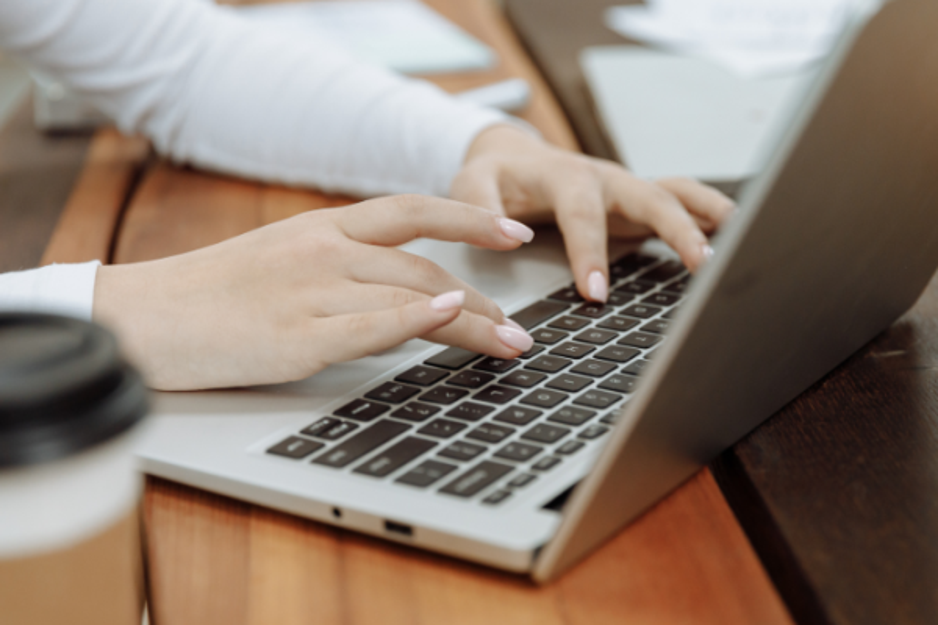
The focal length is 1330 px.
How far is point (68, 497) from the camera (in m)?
0.371
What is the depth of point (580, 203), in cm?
66.5
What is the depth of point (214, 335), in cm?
54.1
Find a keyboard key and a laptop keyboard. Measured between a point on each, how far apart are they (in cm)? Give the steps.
Keyboard key: at (361, 444), depth ~ 49.8 cm
Laptop keyboard: at (505, 397), depth ~ 53.0 cm
Gap in the image plane ~ 5.7 cm
Depth gap = 53.0 - 49.8 = 3.2 cm
Distance = sqrt(gap in the image plane**2 + depth gap**2) = sqrt(5.7**2 + 3.2**2) = 6.5 cm
